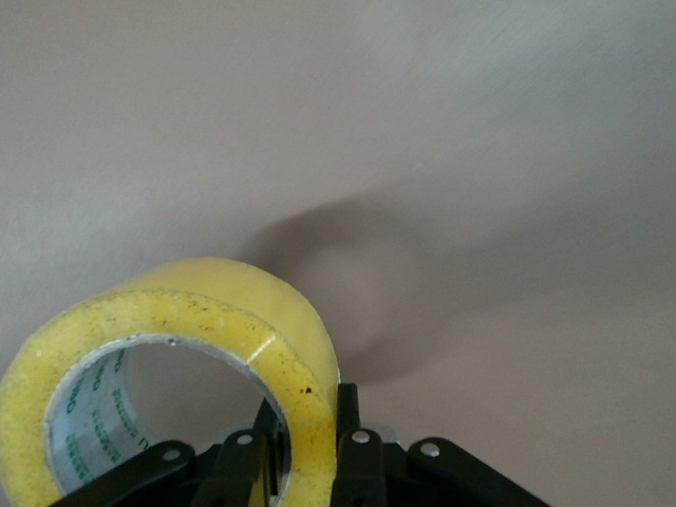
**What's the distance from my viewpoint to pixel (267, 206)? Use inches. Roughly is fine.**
9

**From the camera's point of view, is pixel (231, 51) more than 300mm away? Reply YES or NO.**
NO.

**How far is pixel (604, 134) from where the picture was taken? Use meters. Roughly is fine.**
0.22

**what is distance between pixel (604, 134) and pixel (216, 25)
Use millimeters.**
213

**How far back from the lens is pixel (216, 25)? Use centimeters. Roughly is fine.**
21

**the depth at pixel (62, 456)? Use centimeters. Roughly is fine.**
13

